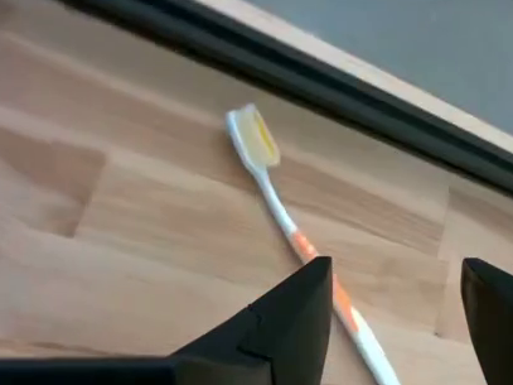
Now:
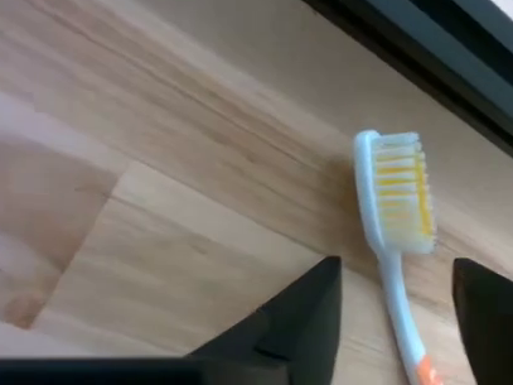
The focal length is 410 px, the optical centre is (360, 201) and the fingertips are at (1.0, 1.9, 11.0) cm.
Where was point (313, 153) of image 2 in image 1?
[206, 130]
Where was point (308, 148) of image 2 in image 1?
[203, 128]
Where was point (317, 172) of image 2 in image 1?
[211, 139]
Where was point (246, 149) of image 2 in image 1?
[169, 132]
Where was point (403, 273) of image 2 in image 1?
[270, 182]
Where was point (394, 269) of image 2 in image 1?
[266, 182]
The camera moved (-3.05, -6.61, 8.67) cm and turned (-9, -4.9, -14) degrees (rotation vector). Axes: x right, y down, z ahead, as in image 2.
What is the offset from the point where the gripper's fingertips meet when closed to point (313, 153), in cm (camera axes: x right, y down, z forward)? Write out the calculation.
Match in image 1: (206, 130)
Lens distortion: small
Without the rotation = (206, 130) rotated by (9, 4.9, 14) degrees = (268, 32)
Shift in y = 32 - 153 = -121 px
Pixels from centre = 32 - 201 = -169 px
Depth = (focal length * move down - pixels from centre * move ahead) / shift = (410 * (-6.61) - (-169) * 8.67) / (-121) = (-2710.1 - (-1465.23)) / (-121) = -1244.87 / (-121) = 10.3 cm
Right of the camera = (x - centre x) * depth / focal length = (313 - 360) * 10.3 / 410 = -1.2 cm
Down from the camera = (y - centre y) * depth / focal length = (153 - 201) * 10.3 / 410 = -1.2 cm
Offset = (right, down, depth) - fingertips = (-1.2, -1.2, 10.3) - (1.0, 1.9, 11.0) = (-2.2, -3.1, -0.7) cm
Is that point where the fingertips would close? no
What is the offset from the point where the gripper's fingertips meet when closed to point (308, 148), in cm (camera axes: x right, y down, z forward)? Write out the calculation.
Match in image 1: (203, 128)
Lens distortion: small
Without the rotation = (203, 128) rotated by (9, 4.9, 14) degrees = (266, 30)
Shift in y = 30 - 148 = -118 px
Pixels from centre = 30 - 201 = -171 px
Depth = (focal length * move down - pixels from centre * move ahead) / shift = (410 * (-6.61) - (-171) * 8.67) / (-118) = (-2710.1 - (-1482.57)) / (-118) = -1227.53 / (-118) = 10.4 cm
Right of the camera = (x - centre x) * depth / focal length = (308 - 360) * 10.4 / 410 = -1.3 cm
Down from the camera = (y - centre y) * depth / focal length = (148 - 201) * 10.4 / 410 = -1.3 cm
Offset = (right, down, depth) - fingertips = (-1.3, -1.3, 10.4) - (1.0, 1.9, 11.0) = (-2.3, -3.2, -0.6) cm
Is that point where the fingertips would close? no
